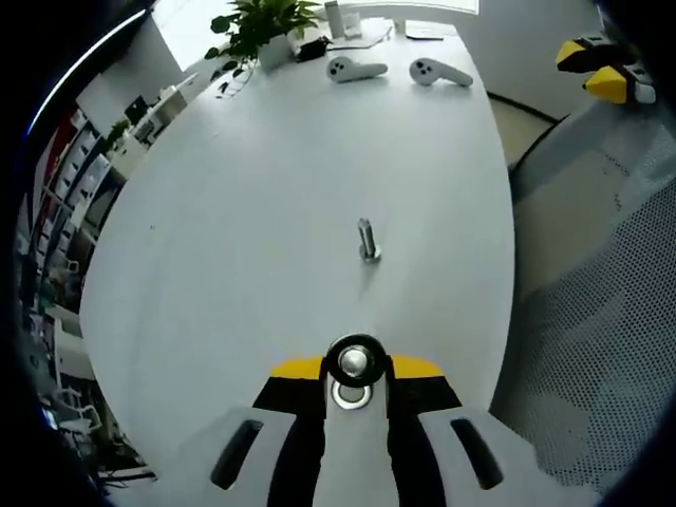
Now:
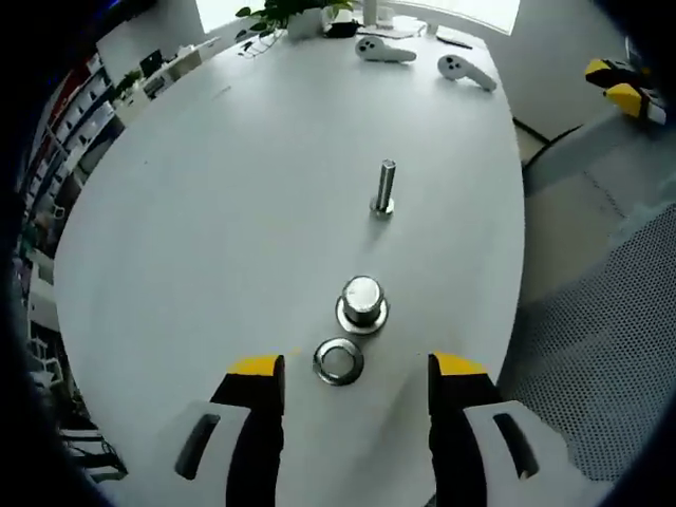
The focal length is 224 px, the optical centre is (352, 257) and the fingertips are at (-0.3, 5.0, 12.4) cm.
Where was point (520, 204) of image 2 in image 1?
[508, 211]
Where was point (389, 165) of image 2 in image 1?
[364, 225]
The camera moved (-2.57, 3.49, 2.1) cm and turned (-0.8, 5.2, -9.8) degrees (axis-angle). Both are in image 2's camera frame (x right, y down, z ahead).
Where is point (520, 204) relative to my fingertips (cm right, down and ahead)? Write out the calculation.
Same point in image 1: (508, 211)
Lens distortion: too large to triangulate
Estimated depth ~ 20.0 cm
Right of the camera ~ 19.4 cm
Down from the camera ~ -6.1 cm
From the fingertips = (right, down, depth) - fingertips = (19.4, -6.1, 20.0) - (-0.3, 5.0, 12.4) = (19.7, -11.1, 7.6) cm
Between the fingers? no
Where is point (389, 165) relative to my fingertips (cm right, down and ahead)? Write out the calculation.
Same point in image 1: (364, 225)
Lens distortion: too large to triangulate
Estimated depth ~ 13.8 cm
Right of the camera ~ 2.5 cm
Down from the camera ~ -6.1 cm
From the fingertips = (right, down, depth) - fingertips = (2.5, -6.1, 13.8) - (-0.3, 5.0, 12.4) = (2.8, -11.1, 1.4) cm
Between the fingers? no
